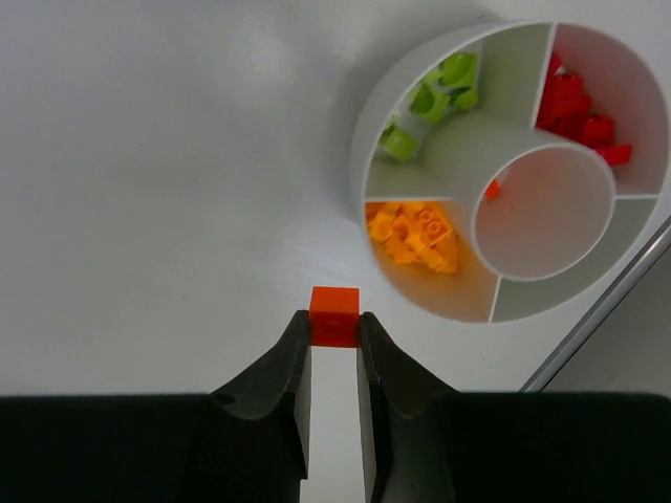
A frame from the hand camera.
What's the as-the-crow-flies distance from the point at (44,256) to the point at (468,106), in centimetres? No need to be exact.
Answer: About 29 cm.
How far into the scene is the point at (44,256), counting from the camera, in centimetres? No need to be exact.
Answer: About 28 cm.
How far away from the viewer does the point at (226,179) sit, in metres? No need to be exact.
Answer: About 0.27 m.
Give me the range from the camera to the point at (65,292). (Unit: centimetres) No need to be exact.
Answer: About 30 cm.
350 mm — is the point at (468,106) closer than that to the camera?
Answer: Yes.
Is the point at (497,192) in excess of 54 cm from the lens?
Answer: No.
